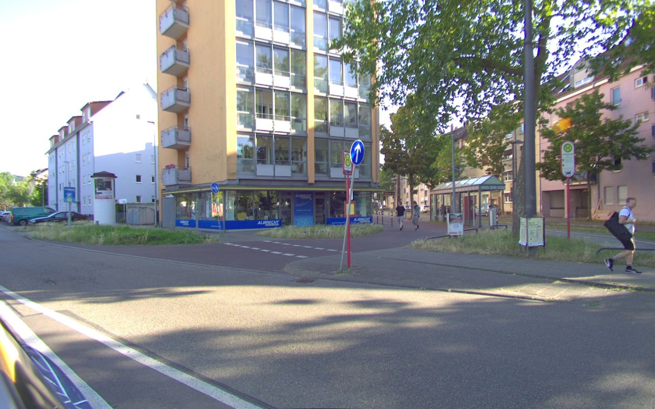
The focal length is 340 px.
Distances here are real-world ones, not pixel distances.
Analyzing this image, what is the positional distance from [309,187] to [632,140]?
23871mm

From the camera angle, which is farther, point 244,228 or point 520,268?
point 244,228

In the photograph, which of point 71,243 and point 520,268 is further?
point 71,243

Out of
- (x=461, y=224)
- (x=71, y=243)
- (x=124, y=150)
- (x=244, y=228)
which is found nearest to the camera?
(x=461, y=224)

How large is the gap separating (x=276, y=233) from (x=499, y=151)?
34.0 meters

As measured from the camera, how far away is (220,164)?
2140cm

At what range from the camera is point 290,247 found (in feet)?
45.6

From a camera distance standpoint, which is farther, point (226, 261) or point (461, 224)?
point (461, 224)

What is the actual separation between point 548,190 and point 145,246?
3951cm

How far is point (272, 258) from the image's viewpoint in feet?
36.4

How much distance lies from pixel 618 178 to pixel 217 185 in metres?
32.3

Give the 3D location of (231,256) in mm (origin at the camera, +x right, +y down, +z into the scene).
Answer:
(-3078, 1757, 11542)

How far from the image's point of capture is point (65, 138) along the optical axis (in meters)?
56.5

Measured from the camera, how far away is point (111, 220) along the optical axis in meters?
25.1

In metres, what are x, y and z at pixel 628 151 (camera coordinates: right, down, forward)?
(22.82, -3.79, 25.37)

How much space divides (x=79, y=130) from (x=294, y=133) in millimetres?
40066

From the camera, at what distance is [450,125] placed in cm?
1508

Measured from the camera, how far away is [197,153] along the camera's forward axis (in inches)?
935

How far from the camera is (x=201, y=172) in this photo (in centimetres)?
2322

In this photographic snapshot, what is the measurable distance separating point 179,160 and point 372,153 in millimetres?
14675

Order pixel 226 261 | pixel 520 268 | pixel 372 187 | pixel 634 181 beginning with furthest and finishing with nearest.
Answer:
1. pixel 634 181
2. pixel 372 187
3. pixel 226 261
4. pixel 520 268

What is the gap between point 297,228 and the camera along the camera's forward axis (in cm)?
1929

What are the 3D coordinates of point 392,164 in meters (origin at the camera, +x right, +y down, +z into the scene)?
(6.52, -3.50, 31.67)
